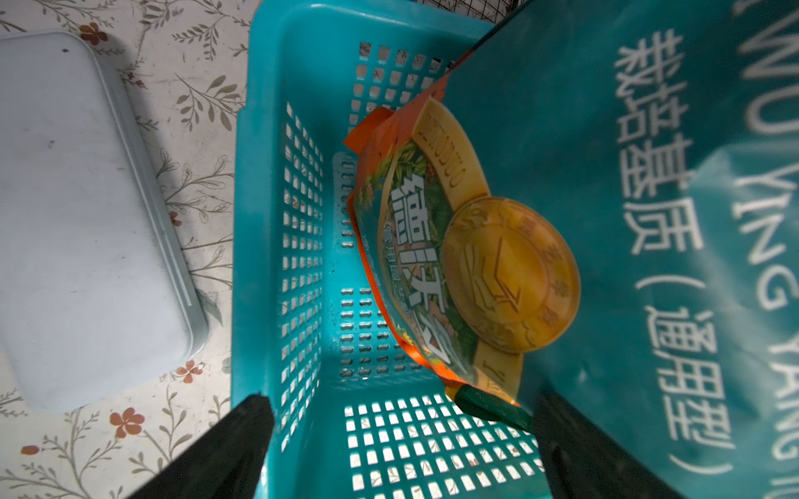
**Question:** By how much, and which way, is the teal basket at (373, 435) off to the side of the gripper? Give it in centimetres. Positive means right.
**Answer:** -1.8

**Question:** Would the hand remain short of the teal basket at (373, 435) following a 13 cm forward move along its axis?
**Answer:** no

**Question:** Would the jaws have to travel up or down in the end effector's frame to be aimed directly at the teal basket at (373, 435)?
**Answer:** down

